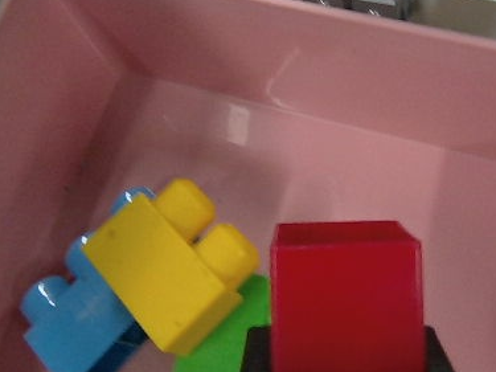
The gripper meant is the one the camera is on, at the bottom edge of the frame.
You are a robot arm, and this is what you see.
> Going by the picture from the wrist, should the gripper shift up or shift down to point at the red brick?
1. up 2. down
1
